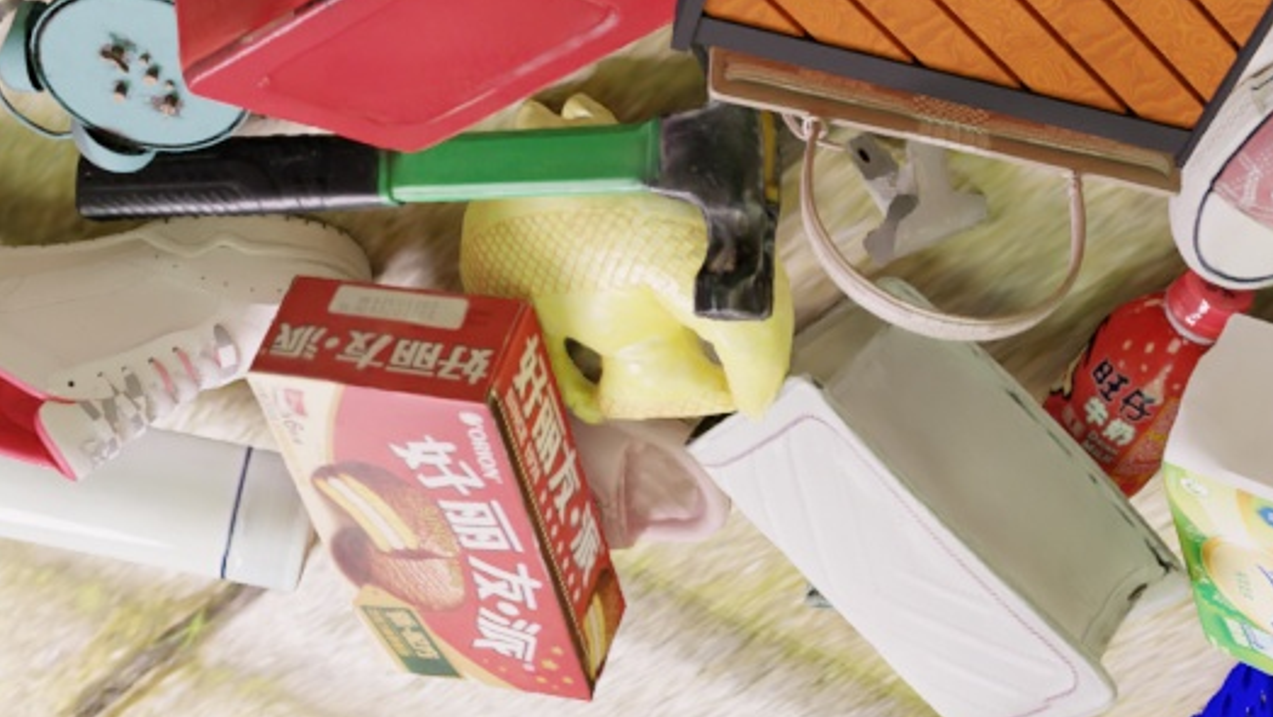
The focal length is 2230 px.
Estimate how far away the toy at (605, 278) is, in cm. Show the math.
Opposite edges: (460, 278), (787, 280)
Physical size across the line of sight ≈ 13.7 cm
Size in pixels = √((787 − 460)² + (280 − 278)²) = 327 px
Distance from the camera = focal length × physical size ÷ size in pixels = 2230 × 13.7 ÷ 327 = 93.4 cm
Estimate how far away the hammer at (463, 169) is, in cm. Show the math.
Opposite edges: (76, 208), (778, 208)
Physical size across the line of sight ≈ 28.5 cm
Size in pixels = 778 − 76 = 702 px
Distance from the camera = focal length × physical size ÷ size in pixels = 2230 × 28.5 ÷ 702 = 90.5 cm
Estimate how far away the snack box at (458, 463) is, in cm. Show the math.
Opposite edges: (366, 282), (550, 696)
Physical size across the line of sight ≈ 20.5 cm
Size in pixels = √((550 − 366)² + (696 − 282)²) = 453 px
Distance from the camera = focal length × physical size ÷ size in pixels = 2230 × 20.5 ÷ 453 = 100.9 cm
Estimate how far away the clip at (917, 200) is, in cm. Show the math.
Opposite edges: (847, 140), (989, 217)
Physical size across the line of sight ≈ 6.5 cm
Size in pixels = √((989 − 847)² + (217 − 140)²) = 162 px
Distance from the camera = focal length × physical size ÷ size in pixels = 2230 × 6.5 ÷ 162 = 89.5 cm
